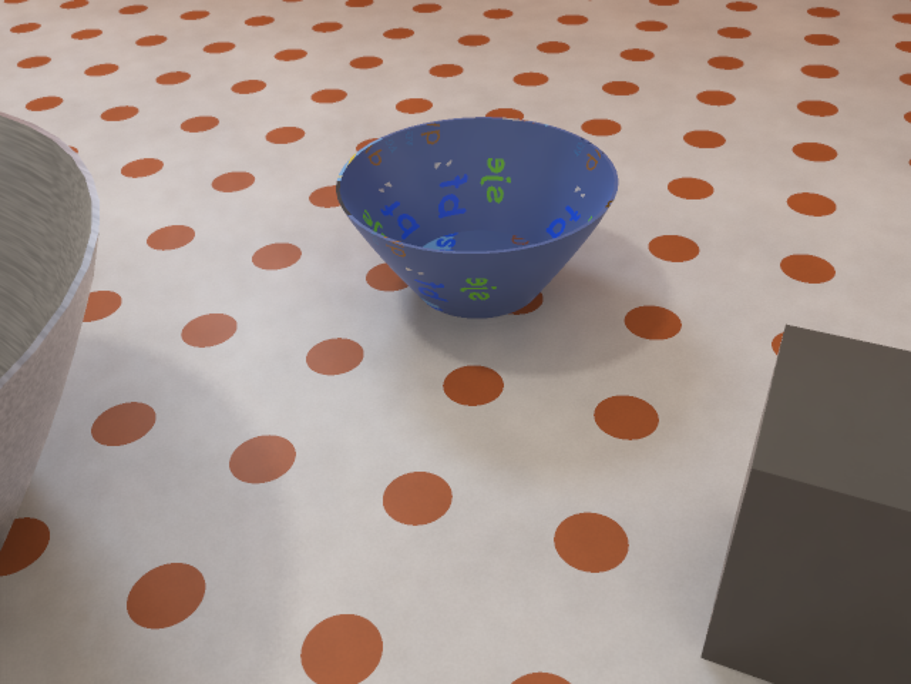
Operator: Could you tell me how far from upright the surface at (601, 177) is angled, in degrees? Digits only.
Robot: 25
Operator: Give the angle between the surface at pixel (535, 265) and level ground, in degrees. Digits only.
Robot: 62
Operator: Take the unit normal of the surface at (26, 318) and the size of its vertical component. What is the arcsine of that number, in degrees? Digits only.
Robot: 31
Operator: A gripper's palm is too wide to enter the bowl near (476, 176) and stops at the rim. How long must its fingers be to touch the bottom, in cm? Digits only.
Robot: 3.9
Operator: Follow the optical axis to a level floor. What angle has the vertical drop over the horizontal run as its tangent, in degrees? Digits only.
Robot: 39
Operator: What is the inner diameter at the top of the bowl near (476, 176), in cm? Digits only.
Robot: 9.7
